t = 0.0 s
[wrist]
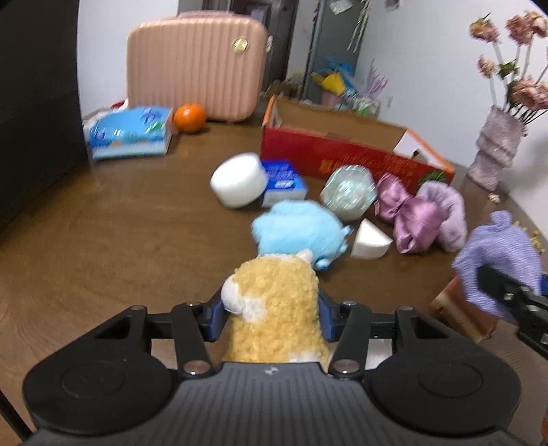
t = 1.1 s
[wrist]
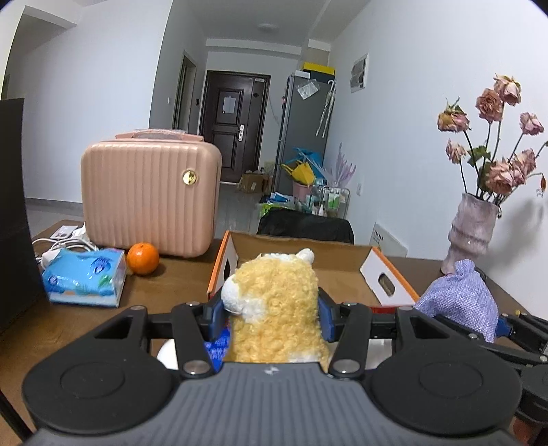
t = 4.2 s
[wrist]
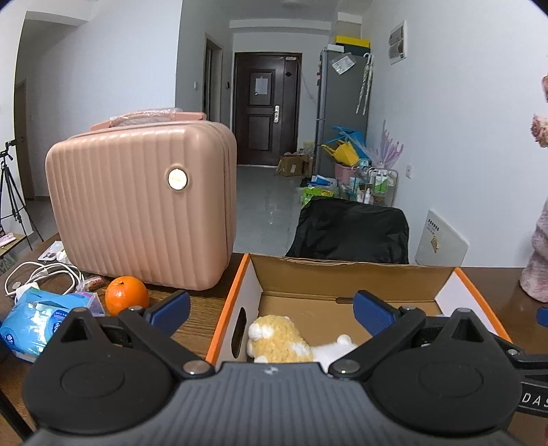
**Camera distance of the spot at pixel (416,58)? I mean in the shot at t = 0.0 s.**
48.0 inches

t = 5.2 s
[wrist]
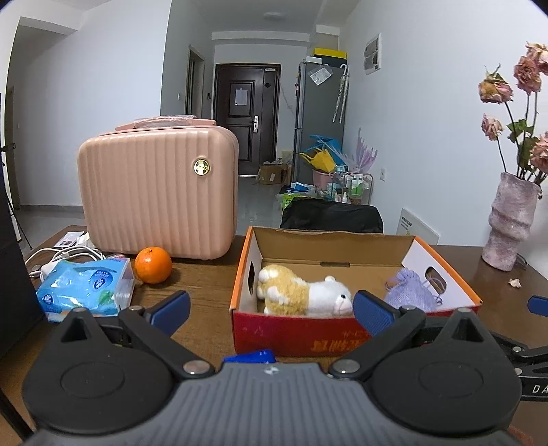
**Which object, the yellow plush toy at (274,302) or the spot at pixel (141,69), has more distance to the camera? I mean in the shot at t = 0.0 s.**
The spot at pixel (141,69)

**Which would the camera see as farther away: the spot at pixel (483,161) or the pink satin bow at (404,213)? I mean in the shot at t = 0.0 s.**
The spot at pixel (483,161)

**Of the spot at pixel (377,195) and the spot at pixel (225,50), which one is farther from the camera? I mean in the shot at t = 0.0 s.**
The spot at pixel (225,50)

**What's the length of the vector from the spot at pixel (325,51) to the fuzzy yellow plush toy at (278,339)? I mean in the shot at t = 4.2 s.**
114.1 inches

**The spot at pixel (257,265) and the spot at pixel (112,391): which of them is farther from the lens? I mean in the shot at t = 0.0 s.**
The spot at pixel (257,265)

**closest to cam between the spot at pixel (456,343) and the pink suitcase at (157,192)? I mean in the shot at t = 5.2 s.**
The spot at pixel (456,343)

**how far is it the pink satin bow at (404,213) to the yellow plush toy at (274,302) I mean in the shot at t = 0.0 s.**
9.1 inches

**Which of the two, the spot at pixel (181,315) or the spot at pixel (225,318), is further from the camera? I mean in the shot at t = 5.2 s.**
The spot at pixel (225,318)

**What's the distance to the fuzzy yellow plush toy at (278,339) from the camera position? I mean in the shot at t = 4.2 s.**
9.0 inches

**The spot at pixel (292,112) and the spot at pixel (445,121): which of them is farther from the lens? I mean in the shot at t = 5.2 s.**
The spot at pixel (292,112)

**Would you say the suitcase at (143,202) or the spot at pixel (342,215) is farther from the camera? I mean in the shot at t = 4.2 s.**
The spot at pixel (342,215)

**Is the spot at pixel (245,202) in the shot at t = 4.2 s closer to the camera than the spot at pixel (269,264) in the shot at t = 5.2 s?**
No

